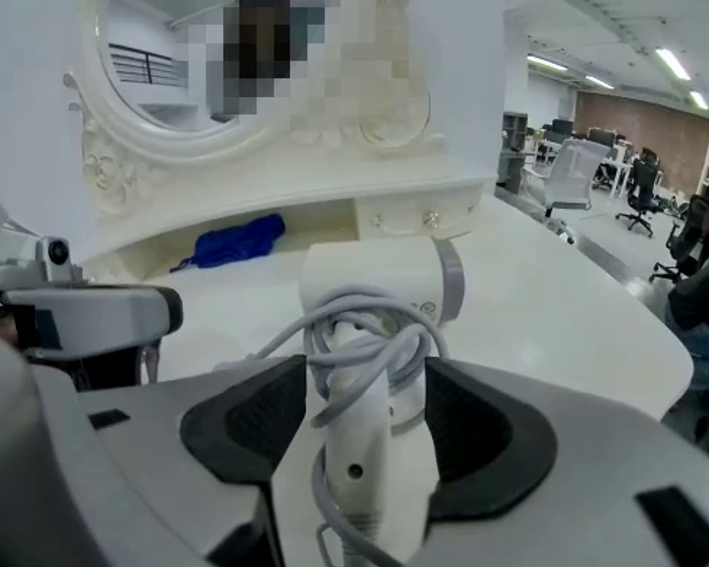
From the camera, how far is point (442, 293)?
0.468 ft

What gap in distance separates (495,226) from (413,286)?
0.249m

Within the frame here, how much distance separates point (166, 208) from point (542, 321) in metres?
0.557

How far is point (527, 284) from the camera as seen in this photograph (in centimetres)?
20.4

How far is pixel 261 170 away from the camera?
0.982 feet

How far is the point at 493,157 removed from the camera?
0.348 m

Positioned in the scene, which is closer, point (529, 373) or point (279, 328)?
point (529, 373)

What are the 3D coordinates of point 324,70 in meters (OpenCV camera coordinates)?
(-0.045, -0.281, 0.211)

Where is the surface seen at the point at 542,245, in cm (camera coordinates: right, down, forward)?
(26.5, -4.5, 24.6)

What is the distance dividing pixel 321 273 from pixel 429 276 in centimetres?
7.2

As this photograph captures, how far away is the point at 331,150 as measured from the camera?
296 millimetres

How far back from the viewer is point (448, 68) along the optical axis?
0.224m

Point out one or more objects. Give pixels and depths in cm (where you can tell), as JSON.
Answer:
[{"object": "barrel", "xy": [377, 277], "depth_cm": 14.2}, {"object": "handle", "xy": [358, 443]}, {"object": "cloth", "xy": [231, 241], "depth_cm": 30.9}]

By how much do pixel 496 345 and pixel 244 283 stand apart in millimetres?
286

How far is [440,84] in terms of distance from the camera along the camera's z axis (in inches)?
9.38

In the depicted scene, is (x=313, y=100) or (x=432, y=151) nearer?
(x=313, y=100)

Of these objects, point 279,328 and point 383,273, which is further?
point 279,328

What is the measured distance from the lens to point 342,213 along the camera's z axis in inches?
13.18
